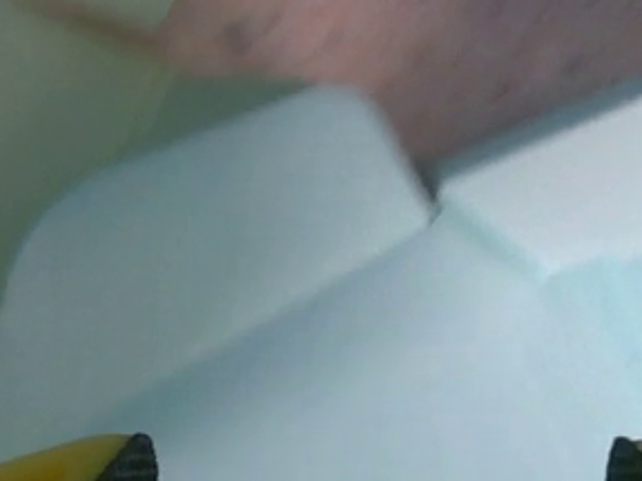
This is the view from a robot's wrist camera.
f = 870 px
need distance pixel [620, 326] to pixel [511, 161]
Give it in millimetres. Leave out the unit. Answer: 61
Measure the straight-line distance from pixel [257, 281] to pixel [10, 390]. Give it in millimetres. Leave out the unit. Answer: 54
If I'm looking through this camera, how far away is pixel [34, 408]? Give it in millimetres. Leave out the unit. Answer: 181
Any idea how far pixel [56, 190] is from pixel [34, 408]? Give it in millimetres. Leave out the unit. Answer: 45
distance camera pixel [257, 281]
Give it in millimetres. Leave out the unit. Answer: 190
What is the depth value of pixel [511, 161]? Give it in millimetres. Leave out the unit. Answer: 170
How far does the camera sit from pixel [56, 190]? Give it in millimetres. Leave out the unit. Answer: 185
For this image, determine the depth of pixel [620, 326]. Give it in millimetres. Leave out the unit. Answer: 205
